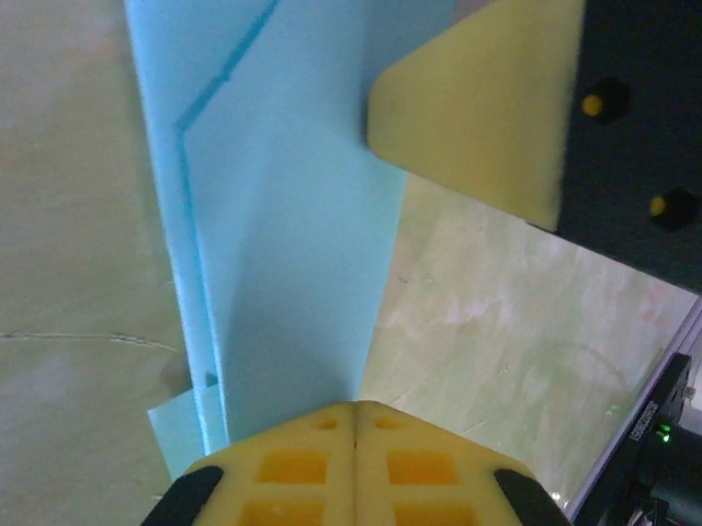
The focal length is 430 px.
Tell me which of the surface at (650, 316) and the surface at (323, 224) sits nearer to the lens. surface at (323, 224)
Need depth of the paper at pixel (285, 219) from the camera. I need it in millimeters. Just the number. 77
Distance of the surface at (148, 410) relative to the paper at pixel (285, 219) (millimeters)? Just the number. 38
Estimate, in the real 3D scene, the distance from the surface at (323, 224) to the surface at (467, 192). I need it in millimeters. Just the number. 28
